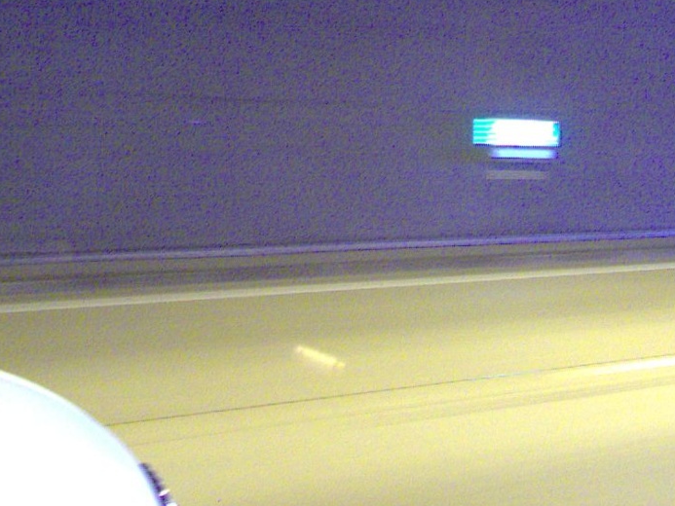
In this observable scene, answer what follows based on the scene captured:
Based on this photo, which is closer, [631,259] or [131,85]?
[131,85]

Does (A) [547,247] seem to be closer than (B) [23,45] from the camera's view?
No

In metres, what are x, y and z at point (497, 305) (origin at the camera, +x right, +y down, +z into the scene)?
(1.36, 0.42, 8.10)

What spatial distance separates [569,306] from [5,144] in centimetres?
559

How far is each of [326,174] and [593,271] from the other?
3178 mm

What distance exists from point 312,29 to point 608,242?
14.2 feet

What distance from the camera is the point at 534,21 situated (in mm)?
11897

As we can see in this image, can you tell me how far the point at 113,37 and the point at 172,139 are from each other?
117 cm

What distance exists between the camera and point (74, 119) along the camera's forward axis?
9.88m

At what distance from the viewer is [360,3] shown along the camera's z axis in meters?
10.9

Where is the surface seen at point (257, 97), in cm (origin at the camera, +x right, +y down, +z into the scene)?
(-86, -165, 1063)

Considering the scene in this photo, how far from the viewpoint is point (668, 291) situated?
8708 millimetres

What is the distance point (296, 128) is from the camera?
10.8 metres

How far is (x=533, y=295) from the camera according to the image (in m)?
8.58

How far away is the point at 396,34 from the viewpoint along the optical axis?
11.2 metres

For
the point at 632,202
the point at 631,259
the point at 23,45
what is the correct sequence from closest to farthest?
the point at 23,45 → the point at 631,259 → the point at 632,202

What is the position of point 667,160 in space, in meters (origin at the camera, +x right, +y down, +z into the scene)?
(4.64, -1.23, 12.98)

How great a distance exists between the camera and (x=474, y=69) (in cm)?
1163

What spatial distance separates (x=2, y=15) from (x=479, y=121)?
17.9 ft

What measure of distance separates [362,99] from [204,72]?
6.09 feet

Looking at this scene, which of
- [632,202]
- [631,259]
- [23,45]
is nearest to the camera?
[23,45]

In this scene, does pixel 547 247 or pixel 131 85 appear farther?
pixel 547 247

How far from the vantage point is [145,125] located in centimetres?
1021
